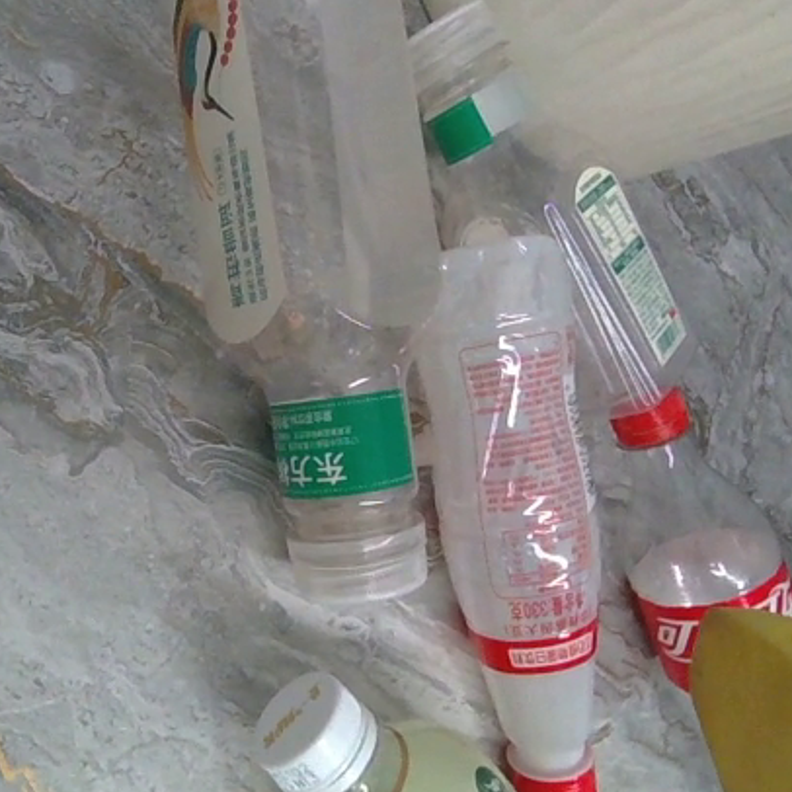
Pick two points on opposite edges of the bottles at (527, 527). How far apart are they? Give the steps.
Physical span ≈ 5.1 cm
Opposite edges: (442, 536), (595, 520)
Apparent span = √((595 - 442)² + (536 - 520)²) = 154 px
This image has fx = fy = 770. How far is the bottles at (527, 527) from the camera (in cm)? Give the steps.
Distance from the camera = focal length · physical span / apparent span = 770 · 5.1 / 154 = 25.5 cm
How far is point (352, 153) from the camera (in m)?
0.222
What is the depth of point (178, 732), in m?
0.217
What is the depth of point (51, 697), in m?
0.199
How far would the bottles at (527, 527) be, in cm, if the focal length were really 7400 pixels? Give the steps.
Distance from the camera = focal length · physical span / apparent span = 7400 · 5.1 / 154 = 245.1 cm
